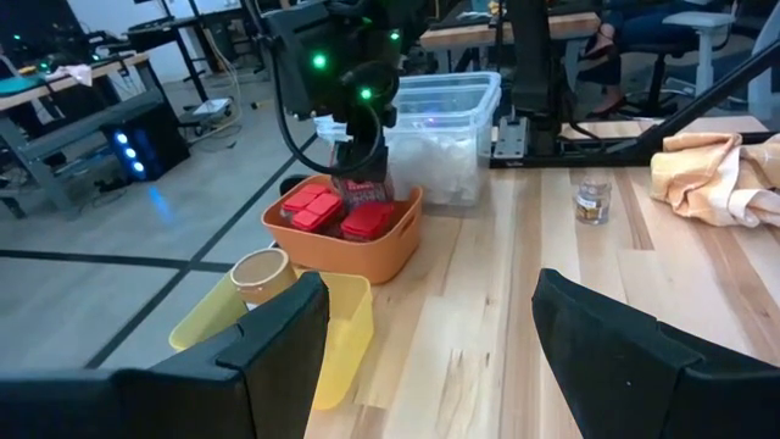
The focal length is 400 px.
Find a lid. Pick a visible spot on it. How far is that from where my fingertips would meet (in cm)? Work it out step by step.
Where the fingertips would meet: at (430, 293), depth: about 11.0 cm
Lid: at (367, 220), depth: about 50.5 cm
Forward = object depth - fingertip depth = 50.5 - 11.0 = 39.5 cm
Right of the fingertips: about -4.4 cm
Down from the fingertips: about -2.4 cm
Straight-line distance = sqrt(forward^2 + right^2 + down^2) = sqrt(39.5^2 + (-4.4)^2 + (-2.4)^2) = 39.8 cm
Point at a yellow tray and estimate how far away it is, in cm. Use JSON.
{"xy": [221, 309], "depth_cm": 46.5}
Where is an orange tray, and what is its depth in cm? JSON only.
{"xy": [372, 260], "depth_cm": 50.6}
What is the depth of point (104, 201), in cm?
312.6
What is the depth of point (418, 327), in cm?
45.1
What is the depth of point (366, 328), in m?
0.425
